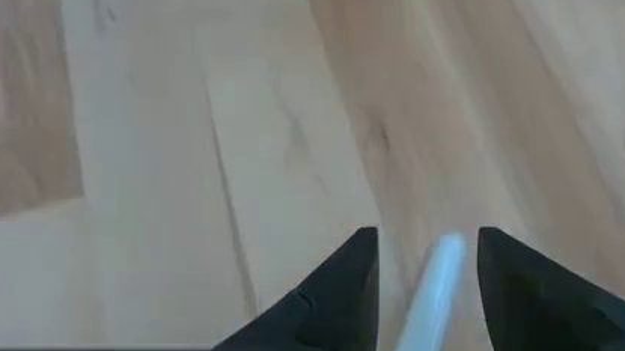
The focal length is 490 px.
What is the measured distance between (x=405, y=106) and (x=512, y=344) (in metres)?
0.103

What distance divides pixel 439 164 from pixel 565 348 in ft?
0.338

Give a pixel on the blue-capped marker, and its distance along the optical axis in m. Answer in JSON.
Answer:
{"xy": [423, 315], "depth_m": 0.139}

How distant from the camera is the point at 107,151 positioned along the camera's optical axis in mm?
170

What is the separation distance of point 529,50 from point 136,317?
160 mm

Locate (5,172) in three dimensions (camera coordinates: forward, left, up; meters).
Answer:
(0.169, 0.096, 0.001)

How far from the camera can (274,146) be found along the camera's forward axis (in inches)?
6.57

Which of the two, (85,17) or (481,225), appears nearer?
(481,225)

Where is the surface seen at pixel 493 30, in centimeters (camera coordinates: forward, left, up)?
(17.7, -6.9, 5.5)

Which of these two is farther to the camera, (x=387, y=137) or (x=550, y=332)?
(x=387, y=137)

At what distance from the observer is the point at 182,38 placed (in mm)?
183

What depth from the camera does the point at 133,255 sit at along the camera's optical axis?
158mm

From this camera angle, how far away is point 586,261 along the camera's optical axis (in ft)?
0.483

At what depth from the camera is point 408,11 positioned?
0.598 ft

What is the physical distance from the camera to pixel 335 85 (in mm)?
173

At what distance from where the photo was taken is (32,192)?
16.7 cm

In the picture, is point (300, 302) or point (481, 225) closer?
point (300, 302)
